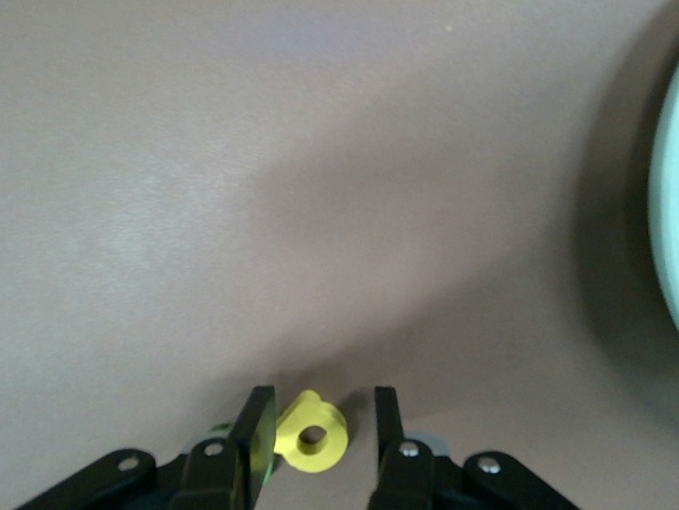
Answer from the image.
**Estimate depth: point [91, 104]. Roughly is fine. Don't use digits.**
fifteen centimetres

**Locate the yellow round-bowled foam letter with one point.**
[311, 432]

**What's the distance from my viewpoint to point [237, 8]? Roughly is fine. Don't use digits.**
fifteen centimetres

